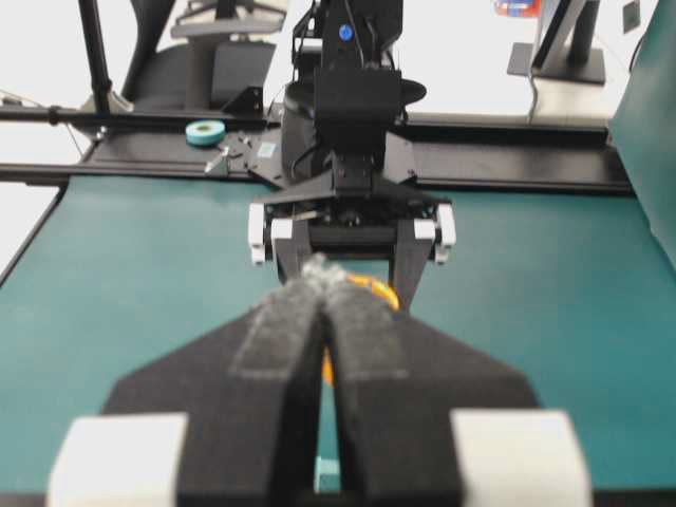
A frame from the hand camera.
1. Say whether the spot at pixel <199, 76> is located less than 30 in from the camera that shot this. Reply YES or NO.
NO
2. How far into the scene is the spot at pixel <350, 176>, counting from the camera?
Around 40.8 cm
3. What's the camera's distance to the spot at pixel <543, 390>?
Around 49.1 cm
